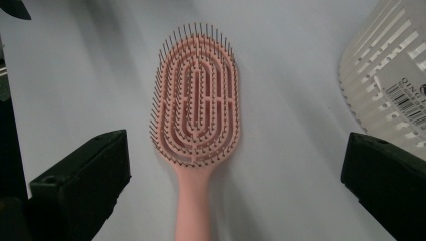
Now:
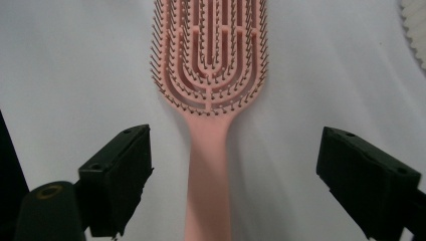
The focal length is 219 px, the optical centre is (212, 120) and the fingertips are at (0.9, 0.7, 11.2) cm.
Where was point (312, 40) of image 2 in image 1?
[276, 107]
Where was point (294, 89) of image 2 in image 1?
[264, 145]
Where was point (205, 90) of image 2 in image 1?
[191, 147]
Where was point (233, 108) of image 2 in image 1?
[213, 161]
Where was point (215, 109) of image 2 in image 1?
[199, 162]
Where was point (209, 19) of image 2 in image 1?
[195, 92]
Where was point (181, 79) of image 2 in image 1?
[173, 138]
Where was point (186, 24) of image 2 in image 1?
[178, 96]
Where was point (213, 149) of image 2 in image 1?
[197, 193]
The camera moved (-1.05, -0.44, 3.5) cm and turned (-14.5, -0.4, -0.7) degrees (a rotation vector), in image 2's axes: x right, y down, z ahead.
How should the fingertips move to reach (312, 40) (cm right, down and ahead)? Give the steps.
Same point in image 1: (276, 107)
Lens distortion: small
With the camera's turn undone = (276, 107) rotated by (14.5, 0.4, 0.7) degrees = (281, 50)
Disparity in x = 281 − 312 = -31 px
Pixels from centre = 281 − 212 = 69 px
Depth = (focal length × move right − pixels from centre × move ahead) / disparity = (219 × (-1.05) − 69 × 3.5) / (-31) = (-229.95 − 241.5) / (-31) = -471.45 / (-31) = 15.2 cm
Right of the camera = (x − centre x) × depth / focal length = (312 − 212) × 15.2 / 219 = 6.9 cm
Down from the camera = (y − centre y) × depth / focal length = (40 − 120) × 15.2 / 219 = -5.6 cm
Offset = (right, down, depth) − fingertips = (6.9, -5.6, 15.2) − (0.9, 0.7, 11.2) = (6.0, -6.3, 4.0) cm
Is that point where the fingertips would close? no
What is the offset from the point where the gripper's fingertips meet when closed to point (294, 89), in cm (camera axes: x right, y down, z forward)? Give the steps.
Same point in image 1: (264, 145)
Lens distortion: small
With the camera's turn undone = (264, 145) rotated by (14.5, 0.4, 0.7) degrees = (266, 90)
Disparity in x = 266 − 294 = -28 px
Pixels from centre = 266 − 212 = 54 px
Depth = (focal length × move right − pixels from centre × move ahead) / disparity = (219 × (-1.05) − 54 × 3.5) / (-28) = (-229.95 − 189) / (-28) = -418.95 / (-28) = 15.0 cm
Right of the camera = (x − centre x) × depth / focal length = (294 − 212) × 15.0 / 219 = 5.6 cm
Down from the camera = (y − centre y) × depth / focal length = (89 − 120) × 15.0 / 219 = -2.1 cm
Offset = (right, down, depth) − fingertips = (5.6, -2.1, 15.0) − (0.9, 0.7, 11.2) = (4.7, -2.8, 3.8) cm
Is that point where the fingertips would close? no
